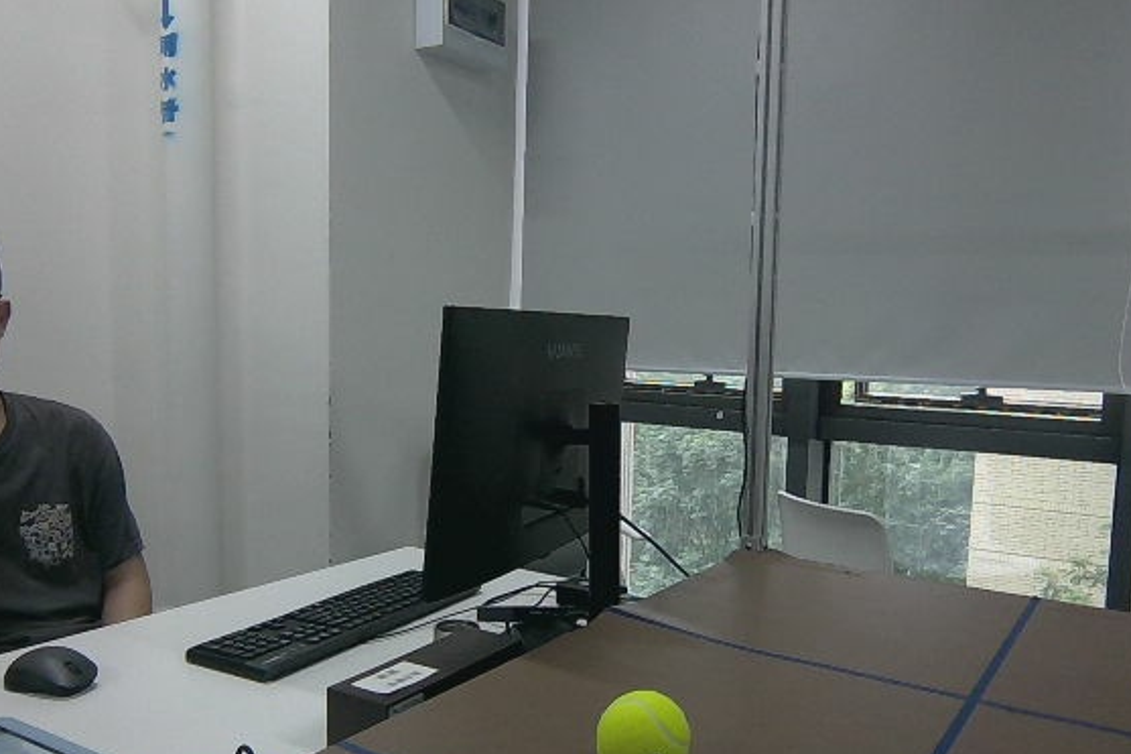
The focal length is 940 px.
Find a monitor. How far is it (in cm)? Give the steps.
Location: (530, 381)
Opposite edges: (522, 565), (537, 312)
Span in pixels = sqrt((537 - 522)**2 + (565 - 312)**2) = 253 px
Real span ~ 31.8 cm
Distance from the camera = focal length * real span / span in pixels = 940 * 31.8 / 253 = 118.2 cm
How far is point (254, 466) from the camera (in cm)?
250.2
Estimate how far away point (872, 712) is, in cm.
83.5
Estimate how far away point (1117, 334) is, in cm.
222.4
